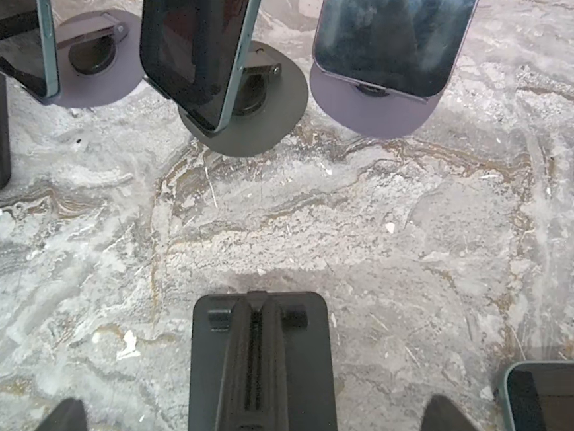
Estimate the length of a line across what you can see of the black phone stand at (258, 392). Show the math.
Real size ≈ 7.0 cm
Endpoints: (190, 394), (334, 390)
Size in the image = √((334 - 190)² + (394 - 390)²) = 144 px
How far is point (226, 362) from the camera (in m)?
0.180
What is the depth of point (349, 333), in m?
0.229
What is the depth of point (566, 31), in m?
0.298
